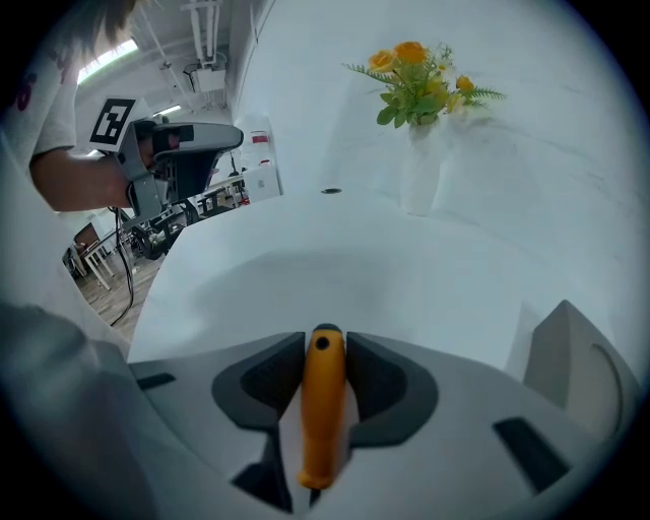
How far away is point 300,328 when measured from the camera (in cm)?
12.3

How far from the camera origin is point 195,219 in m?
1.291

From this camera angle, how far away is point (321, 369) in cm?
8.4

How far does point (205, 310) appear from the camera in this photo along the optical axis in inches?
5.46

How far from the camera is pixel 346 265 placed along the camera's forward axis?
0.602ft

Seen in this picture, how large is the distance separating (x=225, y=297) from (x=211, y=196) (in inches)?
83.35

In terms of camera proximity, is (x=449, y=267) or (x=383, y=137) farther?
(x=383, y=137)

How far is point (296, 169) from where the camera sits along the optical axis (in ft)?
2.856

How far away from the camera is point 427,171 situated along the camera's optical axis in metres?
0.222

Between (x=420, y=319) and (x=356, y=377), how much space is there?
7.7cm

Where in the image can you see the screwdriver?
(323, 405)

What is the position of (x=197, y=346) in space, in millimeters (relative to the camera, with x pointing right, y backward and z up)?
(-119, -104, -84)

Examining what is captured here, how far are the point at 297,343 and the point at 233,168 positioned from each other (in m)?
4.775

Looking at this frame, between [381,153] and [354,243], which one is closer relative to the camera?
[354,243]

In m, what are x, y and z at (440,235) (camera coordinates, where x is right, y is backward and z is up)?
(0.192, -0.221, 0.035)

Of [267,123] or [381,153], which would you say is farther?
[267,123]

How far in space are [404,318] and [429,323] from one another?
2.3cm

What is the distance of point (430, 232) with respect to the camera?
230 mm
